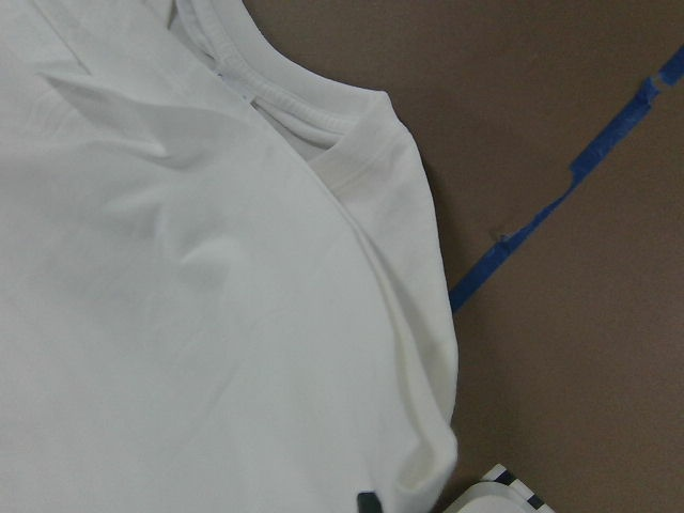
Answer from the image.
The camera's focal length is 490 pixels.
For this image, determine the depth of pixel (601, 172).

253 mm

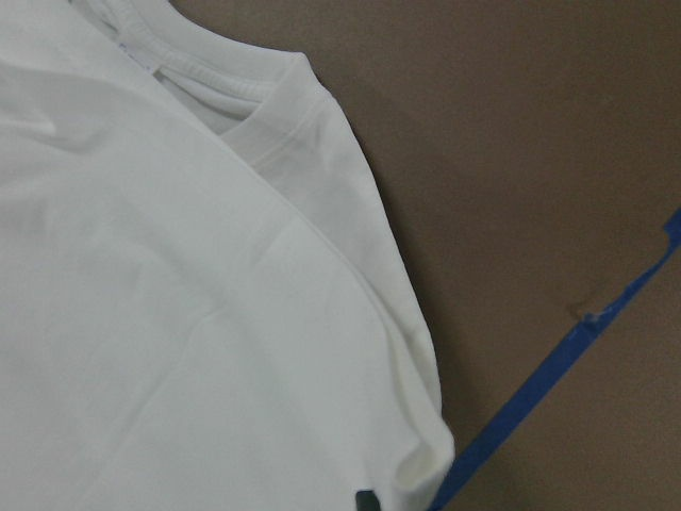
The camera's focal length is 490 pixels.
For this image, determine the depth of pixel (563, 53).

219 mm

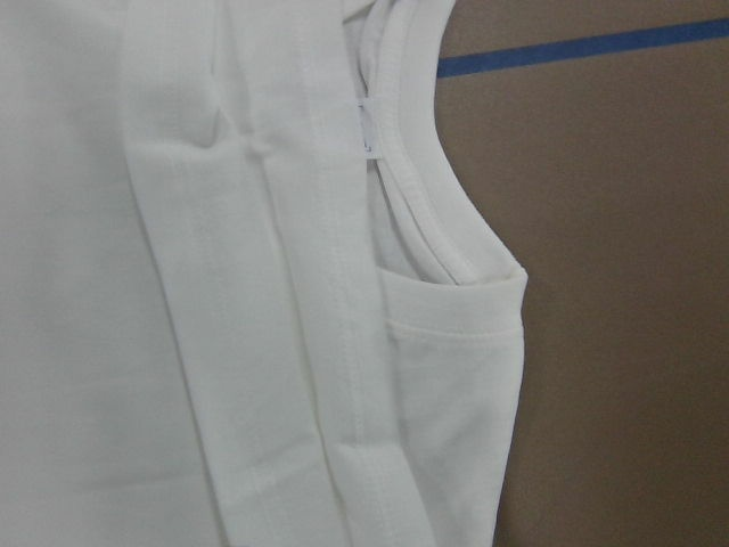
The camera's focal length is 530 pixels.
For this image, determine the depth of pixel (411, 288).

225 mm

